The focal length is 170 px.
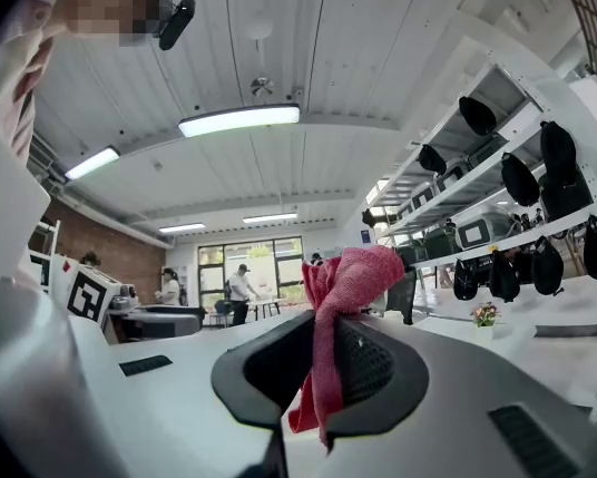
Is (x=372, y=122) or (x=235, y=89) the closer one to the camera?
(x=235, y=89)

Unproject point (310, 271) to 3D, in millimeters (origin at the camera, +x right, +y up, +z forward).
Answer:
(8, -22, 114)

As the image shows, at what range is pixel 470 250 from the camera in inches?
26.82

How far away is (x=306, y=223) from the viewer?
5377mm

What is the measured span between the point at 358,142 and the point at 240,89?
1733 mm

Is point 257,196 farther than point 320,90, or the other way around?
point 257,196

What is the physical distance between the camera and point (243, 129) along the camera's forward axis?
1720 mm

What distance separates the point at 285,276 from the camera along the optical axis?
5072mm

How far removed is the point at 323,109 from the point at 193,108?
4.945ft

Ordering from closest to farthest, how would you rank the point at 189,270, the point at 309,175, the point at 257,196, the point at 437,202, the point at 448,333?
the point at 448,333
the point at 437,202
the point at 309,175
the point at 257,196
the point at 189,270

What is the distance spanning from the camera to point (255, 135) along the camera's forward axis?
6.578 feet

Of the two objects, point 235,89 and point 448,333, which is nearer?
point 448,333

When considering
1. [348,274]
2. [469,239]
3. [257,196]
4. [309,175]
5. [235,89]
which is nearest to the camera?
[348,274]

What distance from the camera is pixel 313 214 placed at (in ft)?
15.76

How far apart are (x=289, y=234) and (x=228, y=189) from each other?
2.51 meters

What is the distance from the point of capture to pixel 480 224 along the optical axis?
64.3 cm

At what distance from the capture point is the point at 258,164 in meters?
2.58

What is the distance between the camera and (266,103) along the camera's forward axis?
1556mm

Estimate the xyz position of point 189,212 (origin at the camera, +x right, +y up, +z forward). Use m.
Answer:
(-2.441, 0.566, 3.508)

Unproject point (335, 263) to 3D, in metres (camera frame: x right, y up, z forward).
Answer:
(0.025, -0.017, 0.110)

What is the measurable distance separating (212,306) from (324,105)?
5.53 metres

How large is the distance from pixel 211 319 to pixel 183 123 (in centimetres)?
455.9

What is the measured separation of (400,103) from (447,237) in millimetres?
1782
